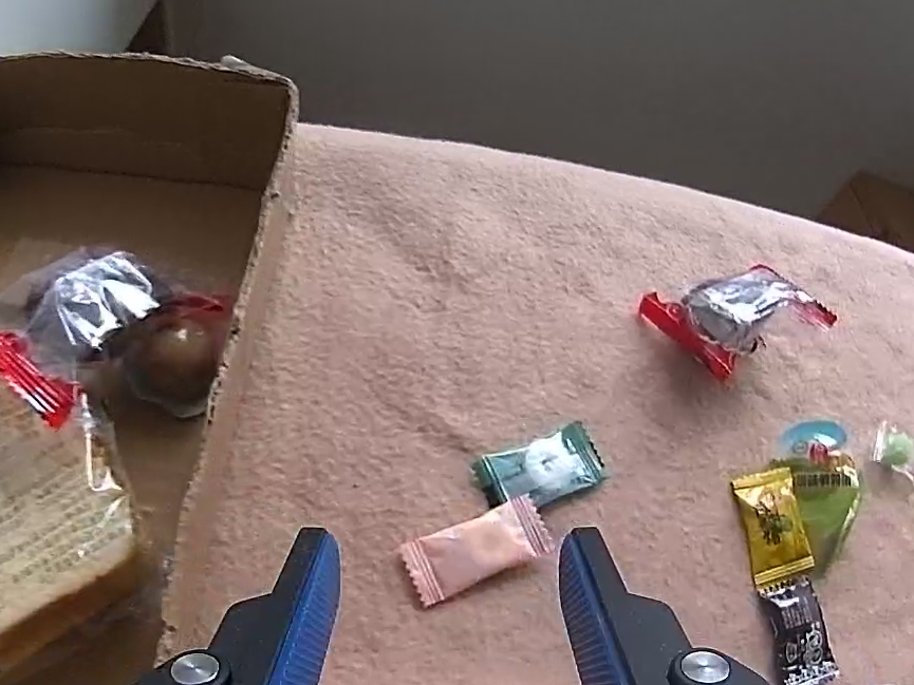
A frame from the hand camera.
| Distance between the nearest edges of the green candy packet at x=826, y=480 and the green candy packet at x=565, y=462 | 0.084m |
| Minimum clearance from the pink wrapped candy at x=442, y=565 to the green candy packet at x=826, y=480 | 0.110m |
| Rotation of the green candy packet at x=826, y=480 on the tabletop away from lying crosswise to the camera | 80° |
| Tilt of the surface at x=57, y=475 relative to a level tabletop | 13° |
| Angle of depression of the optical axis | 57° |
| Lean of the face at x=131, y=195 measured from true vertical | 89° |
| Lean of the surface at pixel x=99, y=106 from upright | 4° |
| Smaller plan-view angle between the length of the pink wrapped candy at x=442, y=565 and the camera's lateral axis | 25° |
